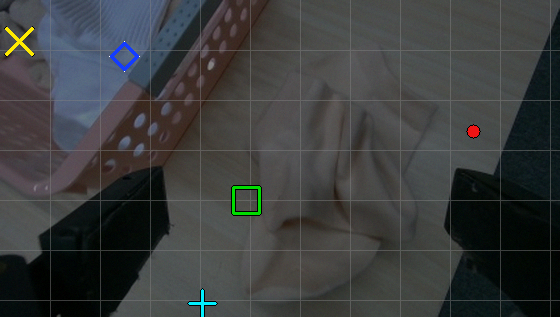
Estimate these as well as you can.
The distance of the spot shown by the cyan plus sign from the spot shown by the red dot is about 8.5 inches.
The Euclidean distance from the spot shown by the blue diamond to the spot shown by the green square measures 5.6 inches.
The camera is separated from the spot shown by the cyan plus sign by 7.4 inches.
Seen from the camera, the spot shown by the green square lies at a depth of 7.9 inches.
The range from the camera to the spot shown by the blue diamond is 8.4 inches.
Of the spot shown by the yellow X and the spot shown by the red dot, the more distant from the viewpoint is the spot shown by the yellow X.
